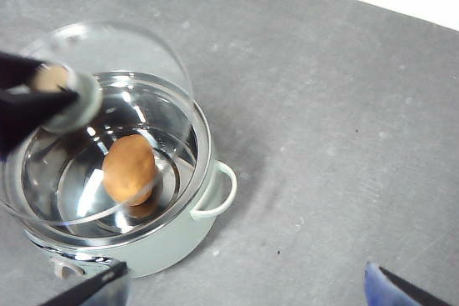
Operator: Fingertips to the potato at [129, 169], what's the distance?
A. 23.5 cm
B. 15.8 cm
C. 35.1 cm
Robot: C
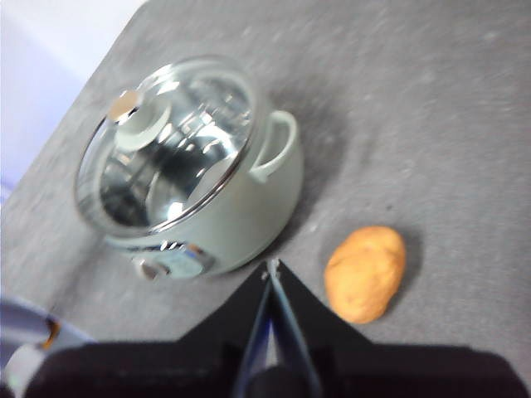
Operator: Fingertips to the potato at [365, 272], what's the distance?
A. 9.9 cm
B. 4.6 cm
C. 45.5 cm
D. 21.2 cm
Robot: D
